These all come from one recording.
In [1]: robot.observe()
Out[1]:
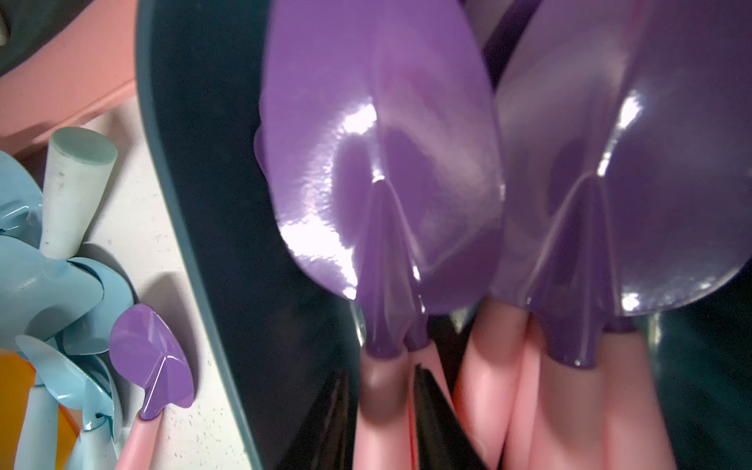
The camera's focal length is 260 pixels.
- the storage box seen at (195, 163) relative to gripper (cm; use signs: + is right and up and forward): (-5.7, 6.9, 1.8)
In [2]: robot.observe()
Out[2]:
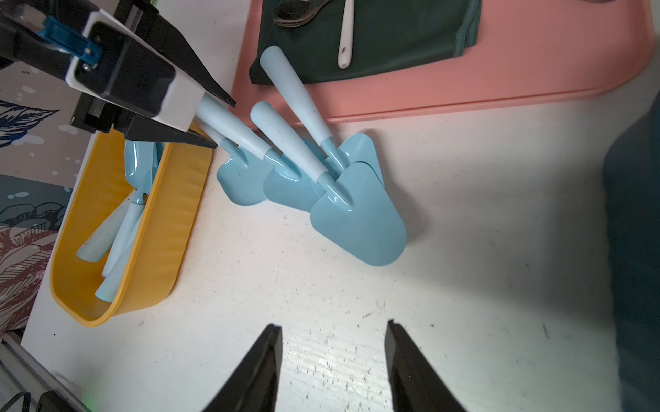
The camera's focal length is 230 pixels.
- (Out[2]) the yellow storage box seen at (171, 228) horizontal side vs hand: left
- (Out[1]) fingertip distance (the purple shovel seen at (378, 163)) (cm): 7.2
